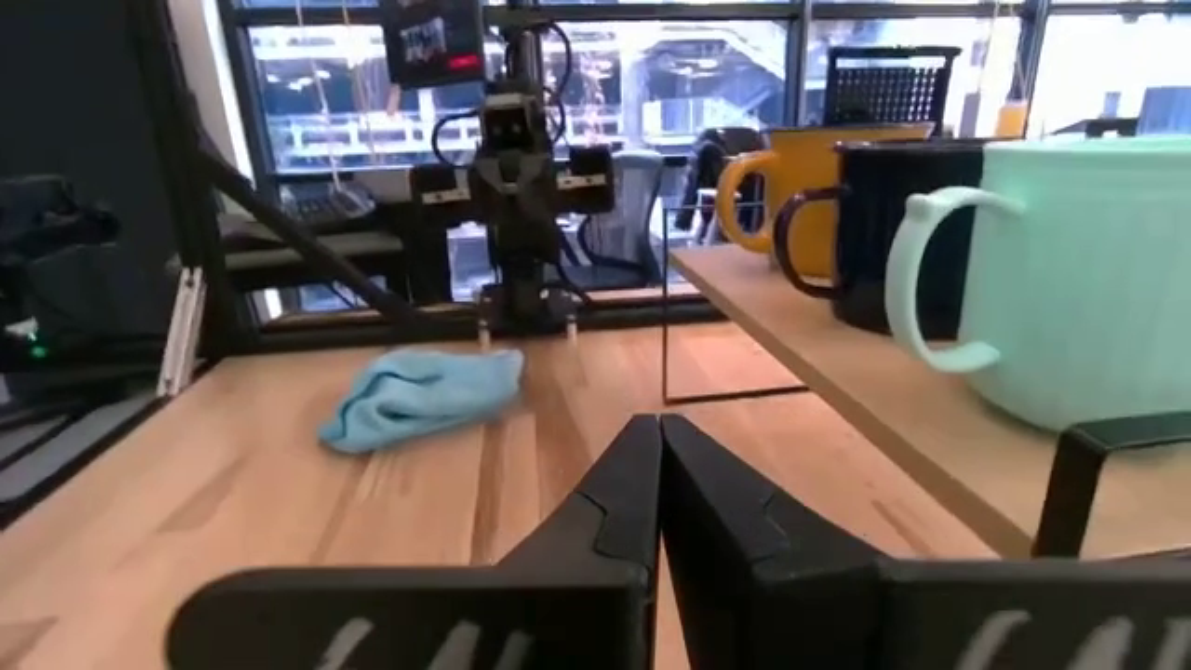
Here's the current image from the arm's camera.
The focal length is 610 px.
point-to-point distance the handle at (970, 356)–the teal mug at (1072, 350) (cm) = 3
